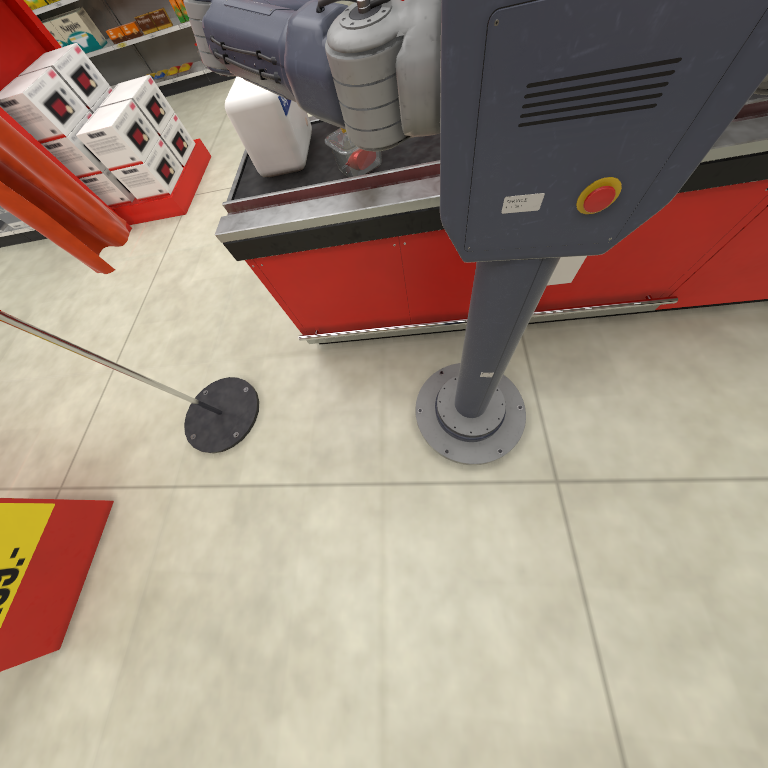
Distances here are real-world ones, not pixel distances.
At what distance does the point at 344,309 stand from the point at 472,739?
1771mm

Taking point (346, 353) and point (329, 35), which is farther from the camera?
point (346, 353)

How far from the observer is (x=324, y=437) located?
1.54 meters

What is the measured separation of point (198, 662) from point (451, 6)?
202.6 centimetres

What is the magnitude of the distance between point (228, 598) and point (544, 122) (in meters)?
1.86

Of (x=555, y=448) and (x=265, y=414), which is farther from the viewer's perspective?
(x=265, y=414)

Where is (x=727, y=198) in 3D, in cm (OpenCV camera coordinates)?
(112.2, -60.6, 91.1)

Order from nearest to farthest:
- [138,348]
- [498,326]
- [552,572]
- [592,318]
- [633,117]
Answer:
1. [633,117]
2. [498,326]
3. [552,572]
4. [592,318]
5. [138,348]

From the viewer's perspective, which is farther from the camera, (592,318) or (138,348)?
(138,348)

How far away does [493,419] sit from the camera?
1283 millimetres

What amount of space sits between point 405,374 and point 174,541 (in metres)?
1.51

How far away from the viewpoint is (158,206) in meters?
2.64

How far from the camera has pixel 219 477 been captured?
5.091ft

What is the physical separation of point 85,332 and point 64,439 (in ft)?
3.07

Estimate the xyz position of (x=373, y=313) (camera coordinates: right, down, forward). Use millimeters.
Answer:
(-55, -367, 1449)

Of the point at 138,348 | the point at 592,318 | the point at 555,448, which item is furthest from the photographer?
the point at 138,348

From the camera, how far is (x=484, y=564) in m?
1.18

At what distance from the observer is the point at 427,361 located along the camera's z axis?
1618mm

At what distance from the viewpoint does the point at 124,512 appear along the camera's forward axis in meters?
1.57

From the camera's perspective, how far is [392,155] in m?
1.03

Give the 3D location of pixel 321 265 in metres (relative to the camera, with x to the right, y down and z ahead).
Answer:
(-0.261, -0.494, 1.163)

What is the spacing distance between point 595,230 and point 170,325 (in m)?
2.59

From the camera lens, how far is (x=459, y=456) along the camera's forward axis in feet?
4.37
